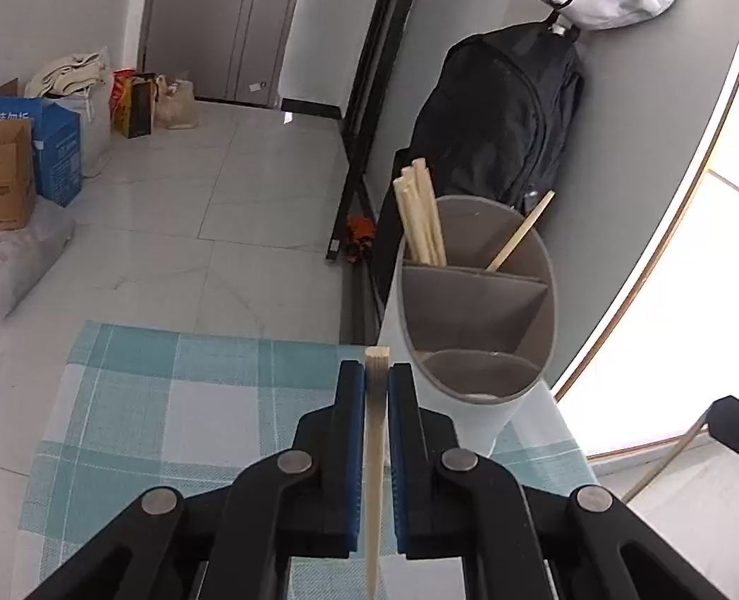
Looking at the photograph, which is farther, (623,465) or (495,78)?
(623,465)

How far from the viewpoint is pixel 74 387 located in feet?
0.890

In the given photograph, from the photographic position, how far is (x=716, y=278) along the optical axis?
0.441m

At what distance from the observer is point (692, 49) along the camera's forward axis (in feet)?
0.948

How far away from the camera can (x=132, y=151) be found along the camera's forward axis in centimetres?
146.0

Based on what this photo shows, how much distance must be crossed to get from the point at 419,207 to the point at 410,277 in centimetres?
4.3

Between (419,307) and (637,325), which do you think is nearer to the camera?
(419,307)

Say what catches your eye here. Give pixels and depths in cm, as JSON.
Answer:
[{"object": "pale chopstick", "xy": [374, 467], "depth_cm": 11.9}, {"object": "checked tablecloth", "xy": [176, 410], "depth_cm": 29.3}]

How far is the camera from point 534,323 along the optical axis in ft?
0.925

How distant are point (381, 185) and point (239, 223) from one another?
1.533ft

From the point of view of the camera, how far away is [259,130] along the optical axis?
193.4 cm

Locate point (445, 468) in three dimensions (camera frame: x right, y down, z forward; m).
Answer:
(0.014, 0.032, 0.077)

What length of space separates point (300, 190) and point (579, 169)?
3.927 feet

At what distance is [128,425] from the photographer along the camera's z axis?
26.8 centimetres

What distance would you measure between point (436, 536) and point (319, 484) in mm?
25

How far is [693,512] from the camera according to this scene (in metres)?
0.803

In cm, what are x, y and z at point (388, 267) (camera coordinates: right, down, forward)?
(2.9, -4.9, 65.6)

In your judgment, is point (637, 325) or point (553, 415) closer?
point (553, 415)
